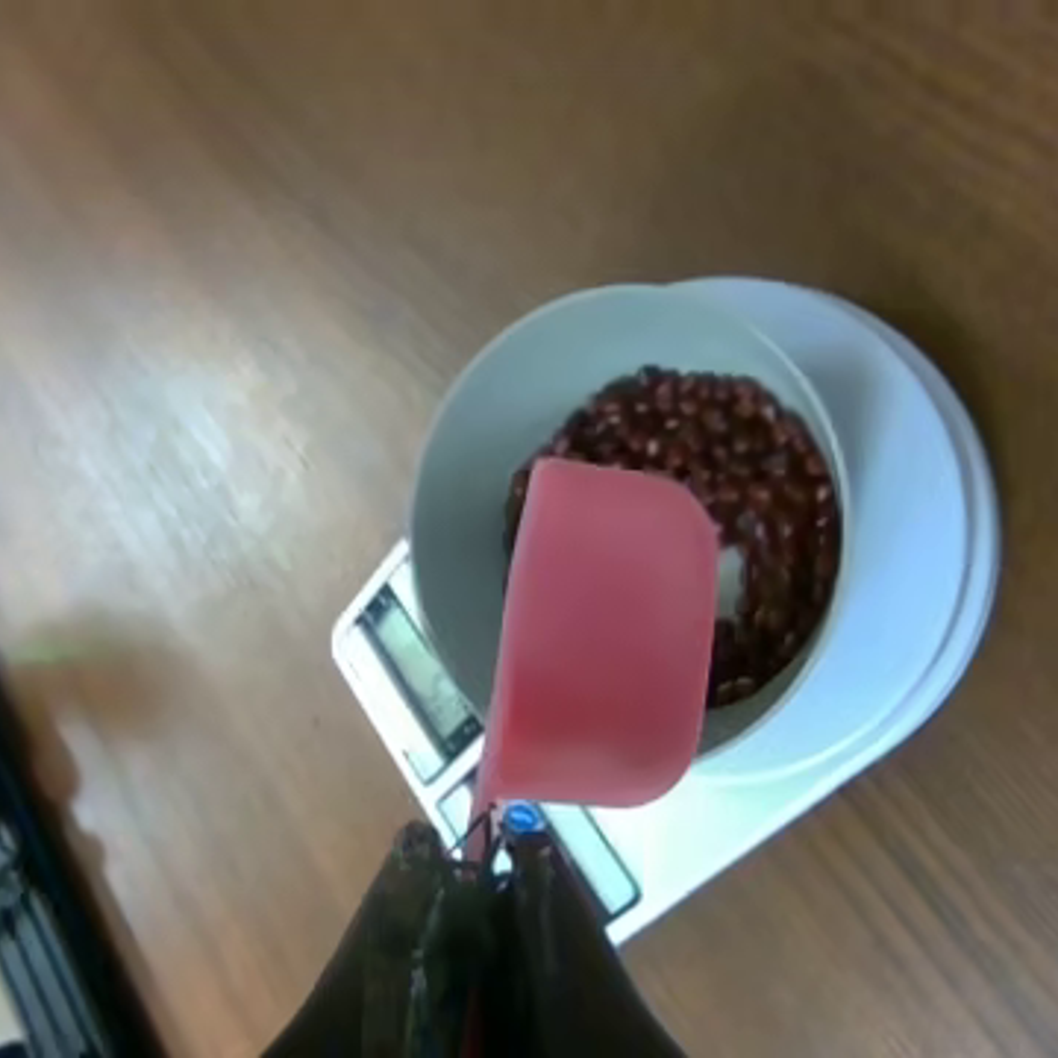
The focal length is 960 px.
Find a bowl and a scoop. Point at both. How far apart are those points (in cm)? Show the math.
Bowl: at (456, 483), depth ≈ 27.3 cm
Scoop: at (598, 636), depth ≈ 11.9 cm
Offset across the image ≈ 3.5 cm
Depth offset = 27.3 − 11.9 = 15.4 cm
Straight-line distance = √(offset across the image² + depth offset²) = √(3.5² + 15.4²) = 15.8 cm
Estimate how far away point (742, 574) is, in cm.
25.5
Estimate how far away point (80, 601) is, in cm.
49.3
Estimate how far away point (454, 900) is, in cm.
7.6
